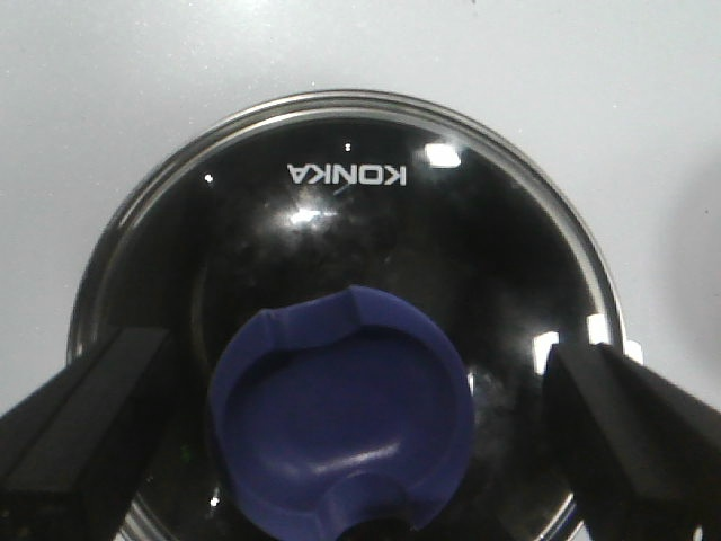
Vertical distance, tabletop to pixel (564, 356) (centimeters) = 16.4
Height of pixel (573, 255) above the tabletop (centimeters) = 9.6
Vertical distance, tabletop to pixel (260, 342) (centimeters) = 14.1
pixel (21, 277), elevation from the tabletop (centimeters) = 0.0
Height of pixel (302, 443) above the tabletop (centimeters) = 13.8
